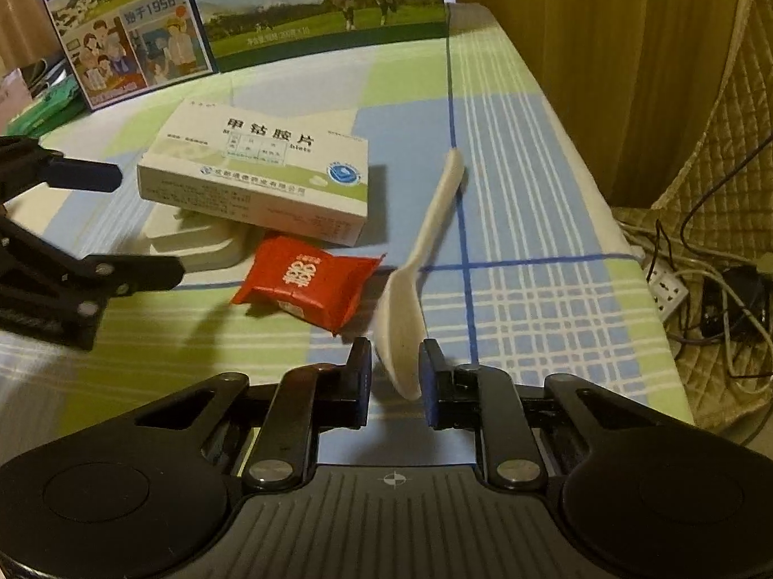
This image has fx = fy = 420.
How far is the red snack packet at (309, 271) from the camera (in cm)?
21.6
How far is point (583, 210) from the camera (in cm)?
22.6
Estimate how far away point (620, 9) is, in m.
0.499
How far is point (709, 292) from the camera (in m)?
0.496
